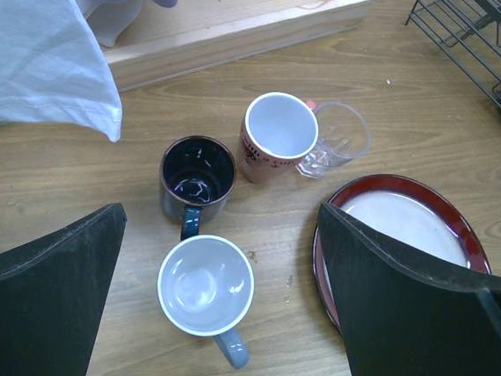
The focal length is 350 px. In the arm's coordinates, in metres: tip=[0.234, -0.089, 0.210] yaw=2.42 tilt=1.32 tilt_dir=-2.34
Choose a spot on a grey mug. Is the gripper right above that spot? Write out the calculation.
Grey mug: pixel (206, 284)
Where the gripper would land: (190, 275)
Gap right in the picture ≈ 0.015 m
Gap up in the picture ≈ -0.007 m
Picture right, in the arm's axes = (cos(yaw), sin(yaw)) = (cos(2.42), sin(2.42)) = (-0.751, 0.661)
Picture up, in the arm's axes = (-sin(yaw), cos(yaw)) = (-0.661, -0.751)
Move = gap right * picture right + gap up * picture up = 0.015 * (-0.751, 0.661) + (-0.007) * (-0.661, -0.751) = (-0.007, 0.015) m
Goal = tip + move = (0.234, -0.089) + (-0.007, 0.015) = (0.227, -0.074) m
Length of the move = sqrt((-0.007)^2 + 0.015^2) = 0.017 m
Lined up (within 0.02 m)? 0.017 < 0.02, so yes
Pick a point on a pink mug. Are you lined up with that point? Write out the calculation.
Pink mug: pixel (279, 134)
Where the gripper would land: (190, 275)
Gap right in the picture ≈ 0.083 m
Gap up in the picture ≈ 0.141 m
Picture right, in the arm's axes = (cos(yaw), sin(yaw)) = (cos(2.42), sin(2.42)) = (-0.751, 0.661)
Picture up, in the arm's axes = (-sin(yaw), cos(yaw)) = (-0.661, -0.751)
Move = gap right * picture right + gap up * picture up = 0.083 * (-0.751, 0.661) + 0.141 * (-0.661, -0.751) = (-0.156, -0.051) m
Goal = tip + move = (0.234, -0.089) + (-0.156, -0.051) = (0.078, -0.140) m
Length of the move = sqrt((-0.156)^2 + (-0.051)^2) = 0.164 m
Lined up (within 0.02 m)? 0.164 >= 0.02, so no
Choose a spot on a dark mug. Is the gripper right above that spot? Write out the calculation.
Dark mug: pixel (198, 174)
Where the gripper would land: (190, 275)
Gap right in the picture ≈ 0.001 m
Gap up in the picture ≈ 0.097 m
Picture right, in the arm's axes = (cos(yaw), sin(yaw)) = (cos(2.42), sin(2.42)) = (-0.751, 0.661)
Picture up, in the arm's axes = (-sin(yaw), cos(yaw)) = (-0.661, -0.751)
Move = gap right * picture right + gap up * picture up = 0.001 * (-0.751, 0.661) + 0.097 * (-0.661, -0.751) = (-0.065, -0.072) m
Goal = tip + move = (0.234, -0.089) + (-0.065, -0.072) = (0.169, -0.161) m
Length of the move = sqrt((-0.065)^2 + (-0.072)^2) = 0.097 m
Lined up (within 0.02 m)? 0.097 >= 0.02, so no
